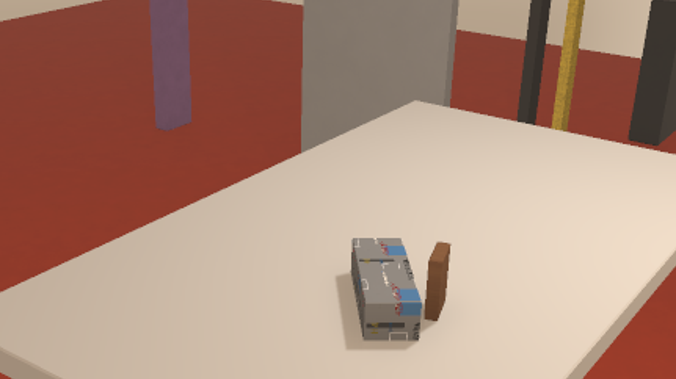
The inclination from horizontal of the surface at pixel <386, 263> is 0 degrees.
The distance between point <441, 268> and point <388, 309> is 0.068 metres.
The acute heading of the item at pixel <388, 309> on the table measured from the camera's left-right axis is 86 degrees.
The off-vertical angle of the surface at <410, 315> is 0 degrees.
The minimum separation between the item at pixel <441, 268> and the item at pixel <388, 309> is 0.011 metres.
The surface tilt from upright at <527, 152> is 90 degrees.
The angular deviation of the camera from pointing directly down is 68 degrees.
